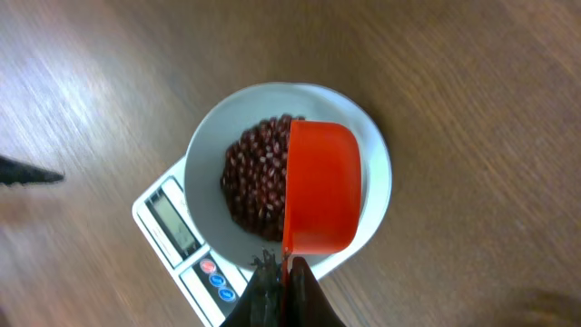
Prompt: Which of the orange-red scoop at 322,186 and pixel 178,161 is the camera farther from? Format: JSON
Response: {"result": "pixel 178,161"}

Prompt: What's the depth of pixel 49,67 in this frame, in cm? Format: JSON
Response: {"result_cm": 32.3}

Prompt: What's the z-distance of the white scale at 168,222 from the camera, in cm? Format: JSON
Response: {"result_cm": 26.8}

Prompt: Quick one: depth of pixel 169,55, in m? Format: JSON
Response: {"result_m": 0.298}

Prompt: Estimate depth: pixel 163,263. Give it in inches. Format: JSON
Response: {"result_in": 11.3}

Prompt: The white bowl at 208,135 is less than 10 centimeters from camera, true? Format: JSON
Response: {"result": false}

